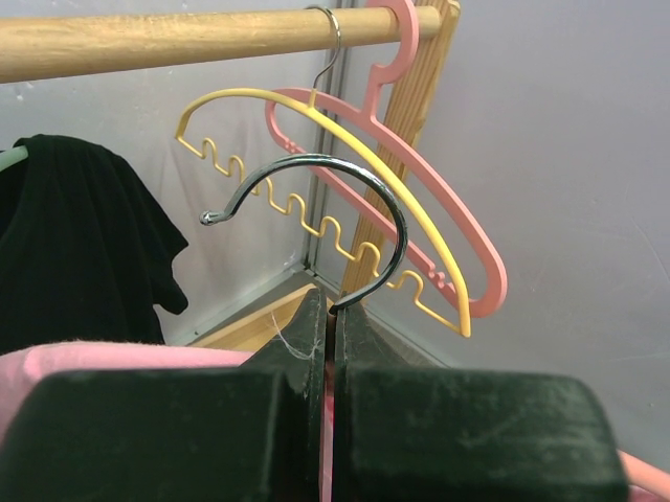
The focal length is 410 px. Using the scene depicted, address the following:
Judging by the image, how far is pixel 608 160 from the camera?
509mm

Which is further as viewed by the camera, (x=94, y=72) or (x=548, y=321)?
(x=548, y=321)

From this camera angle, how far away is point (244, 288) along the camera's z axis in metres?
0.844

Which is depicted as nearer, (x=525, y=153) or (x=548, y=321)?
(x=525, y=153)

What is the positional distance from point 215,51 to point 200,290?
542mm

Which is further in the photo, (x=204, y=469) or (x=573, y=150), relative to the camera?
(x=573, y=150)

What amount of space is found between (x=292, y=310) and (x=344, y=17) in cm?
57.2

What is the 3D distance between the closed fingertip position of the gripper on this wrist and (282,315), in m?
0.652

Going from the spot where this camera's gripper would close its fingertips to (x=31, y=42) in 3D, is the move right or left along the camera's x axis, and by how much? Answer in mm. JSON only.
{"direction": "left", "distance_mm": 142}

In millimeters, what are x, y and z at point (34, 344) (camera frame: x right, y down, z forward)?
(-199, 60, 268)

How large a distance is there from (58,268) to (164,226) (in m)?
0.189

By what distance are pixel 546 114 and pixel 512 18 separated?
128 millimetres

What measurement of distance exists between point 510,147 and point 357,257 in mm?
268

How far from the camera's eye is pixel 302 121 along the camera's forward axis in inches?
28.20

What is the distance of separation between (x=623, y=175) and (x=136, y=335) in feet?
1.965

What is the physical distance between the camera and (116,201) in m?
0.373

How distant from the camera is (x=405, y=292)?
2.727ft

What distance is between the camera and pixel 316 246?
0.940m

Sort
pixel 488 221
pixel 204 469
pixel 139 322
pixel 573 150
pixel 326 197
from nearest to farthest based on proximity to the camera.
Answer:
1. pixel 204 469
2. pixel 139 322
3. pixel 573 150
4. pixel 488 221
5. pixel 326 197

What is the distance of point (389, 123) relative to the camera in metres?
0.478

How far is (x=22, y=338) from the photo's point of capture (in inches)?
10.10

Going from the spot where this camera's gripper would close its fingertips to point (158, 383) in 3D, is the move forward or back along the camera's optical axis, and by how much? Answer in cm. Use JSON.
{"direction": "back", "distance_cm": 11.6}

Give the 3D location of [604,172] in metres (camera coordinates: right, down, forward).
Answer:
(0.344, -0.103, 0.518)

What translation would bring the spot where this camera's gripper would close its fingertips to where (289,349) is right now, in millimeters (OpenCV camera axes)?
(-8, 4, -60)

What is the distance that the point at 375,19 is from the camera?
1.110ft

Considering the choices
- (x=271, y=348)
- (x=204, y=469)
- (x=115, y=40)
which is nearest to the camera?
(x=204, y=469)

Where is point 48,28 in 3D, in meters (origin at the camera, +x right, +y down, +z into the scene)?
(-0.140, -0.110, 0.198)
